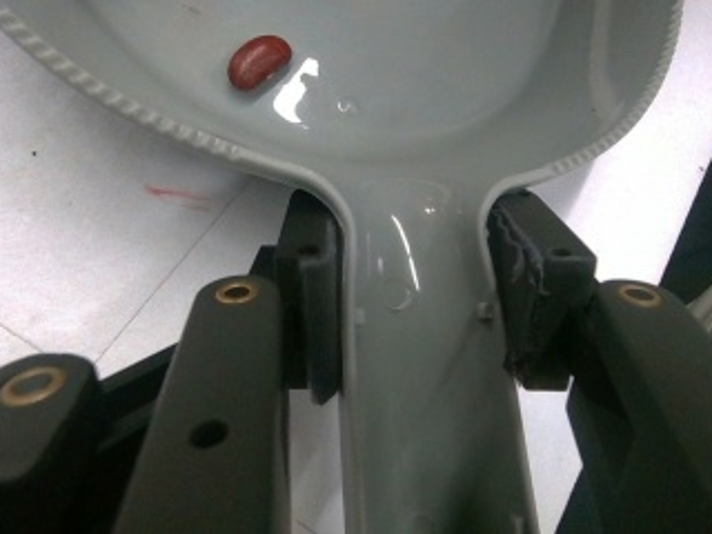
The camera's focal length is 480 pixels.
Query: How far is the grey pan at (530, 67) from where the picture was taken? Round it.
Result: Roughly 5 in from the viewpoint.
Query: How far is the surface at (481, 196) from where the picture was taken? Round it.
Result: Roughly 3 in from the viewpoint.
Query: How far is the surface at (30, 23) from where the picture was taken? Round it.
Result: Roughly 3 in from the viewpoint.
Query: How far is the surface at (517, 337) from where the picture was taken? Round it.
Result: Roughly 3 in from the viewpoint.
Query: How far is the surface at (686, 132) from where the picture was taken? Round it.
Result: Roughly 6 in from the viewpoint.
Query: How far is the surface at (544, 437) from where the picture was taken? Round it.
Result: Roughly 5 in from the viewpoint.
